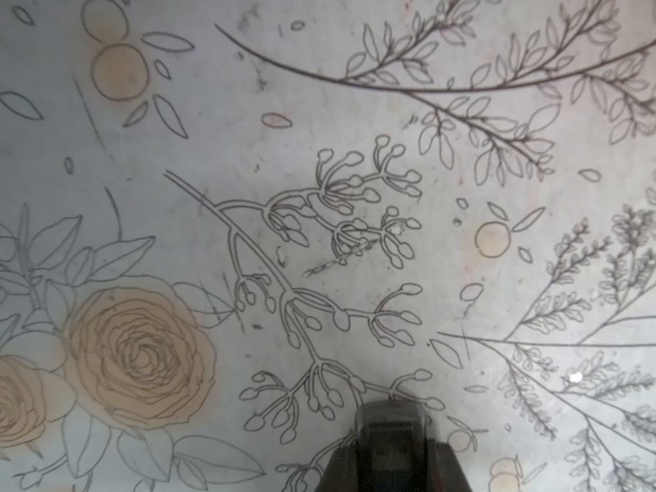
### Range to the surface at column 366, row 255? Give it in millimetres.
about 83 millimetres

### How much distance separates the camera from the surface at column 290, row 93? Give it in millimetres.
about 80 millimetres

### Depth reading at the surface at column 458, row 309? Give it in millimetres.
about 82 millimetres

### From this vantage point, how far off is the surface at column 494, row 457? Give it in millimetres.
about 87 millimetres

### I need the actual distance from the surface at column 494, row 457 to the surface at column 417, row 377, not the on-screen one. Give it in millimetres.
about 33 millimetres

### The surface at column 553, row 215 — depth? Give it in millimetres.
about 76 millimetres

### How far away from the viewer does the surface at column 417, row 377 sit? Give it in millimetres.
about 86 millimetres

